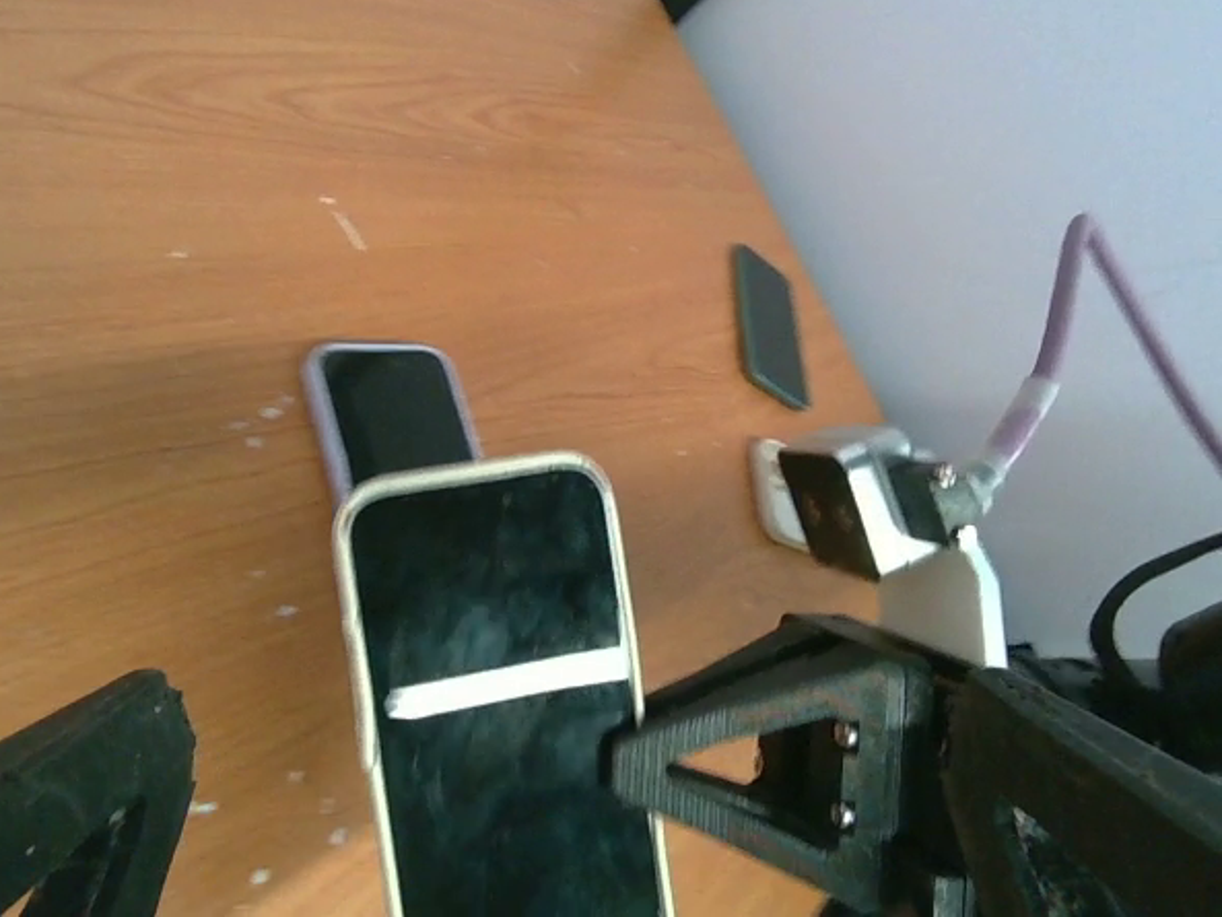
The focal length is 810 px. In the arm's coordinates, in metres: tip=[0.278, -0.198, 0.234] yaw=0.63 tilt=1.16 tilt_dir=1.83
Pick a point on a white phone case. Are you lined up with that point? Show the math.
White phone case: pixel (390, 485)
Spot straight below the gripper: (93, 863)
Gap right in the picture: about 0.018 m
Gap up in the picture: about 0.081 m
Picture right, in the arm's axes = (cos(yaw), sin(yaw)) = (cos(0.63), sin(0.63)) = (0.808, 0.589)
Picture up, in the arm's axes = (-sin(yaw), cos(yaw)) = (-0.589, 0.808)
Move = gap right * picture right + gap up * picture up = 0.018 * (0.808, 0.589) + 0.081 * (-0.589, 0.808) = (-0.033, 0.076) m
Target = tip + move = (0.278, -0.198) + (-0.033, 0.076) = (0.245, -0.122) m
Length of the move = sqrt((-0.033)^2 + 0.076^2) = 0.083 m
Lined up (within 0.02 m)? 0.083 >= 0.02, so no
